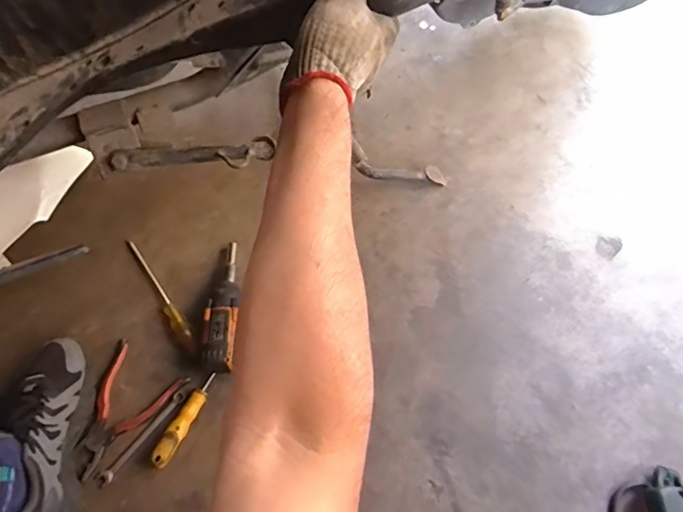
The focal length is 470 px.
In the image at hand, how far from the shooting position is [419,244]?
832mm

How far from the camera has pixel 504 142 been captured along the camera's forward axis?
0.916 meters

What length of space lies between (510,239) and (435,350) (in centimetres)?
25.0

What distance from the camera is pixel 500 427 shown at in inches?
28.39

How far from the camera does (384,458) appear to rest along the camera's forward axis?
700mm

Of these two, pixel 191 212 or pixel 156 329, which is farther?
pixel 191 212

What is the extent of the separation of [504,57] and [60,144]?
864mm

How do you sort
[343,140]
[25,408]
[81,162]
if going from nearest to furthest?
[343,140] < [25,408] < [81,162]

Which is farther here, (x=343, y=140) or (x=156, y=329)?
(x=156, y=329)

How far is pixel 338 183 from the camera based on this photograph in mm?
320

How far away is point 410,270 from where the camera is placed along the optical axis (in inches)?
32.07

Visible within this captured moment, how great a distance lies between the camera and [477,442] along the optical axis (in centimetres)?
71.4

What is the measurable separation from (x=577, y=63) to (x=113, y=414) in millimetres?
1100

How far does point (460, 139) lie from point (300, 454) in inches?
30.81

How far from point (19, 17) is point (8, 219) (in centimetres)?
40.8

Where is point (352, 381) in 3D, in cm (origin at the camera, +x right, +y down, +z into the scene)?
(0.6, 7.1, 26.7)

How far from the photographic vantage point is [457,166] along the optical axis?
889mm

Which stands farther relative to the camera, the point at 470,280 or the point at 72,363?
the point at 470,280

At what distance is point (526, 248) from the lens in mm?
843

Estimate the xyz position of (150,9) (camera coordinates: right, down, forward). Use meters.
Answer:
(-0.195, -0.251, 0.483)

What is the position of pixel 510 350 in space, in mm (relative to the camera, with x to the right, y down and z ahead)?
(273, 153, 765)

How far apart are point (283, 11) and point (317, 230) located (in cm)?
23.1

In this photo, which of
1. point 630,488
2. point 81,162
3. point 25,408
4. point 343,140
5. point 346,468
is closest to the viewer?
point 346,468
